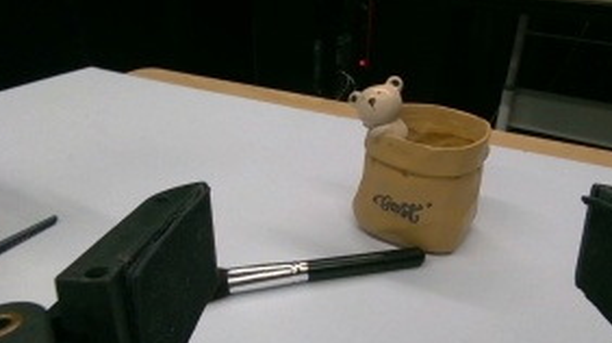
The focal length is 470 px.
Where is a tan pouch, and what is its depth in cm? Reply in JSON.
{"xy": [415, 202], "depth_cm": 28.7}
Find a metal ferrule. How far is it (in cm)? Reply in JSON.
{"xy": [259, 276], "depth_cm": 26.9}
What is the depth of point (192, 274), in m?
0.086
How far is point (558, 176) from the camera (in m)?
0.414
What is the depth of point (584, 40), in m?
1.541
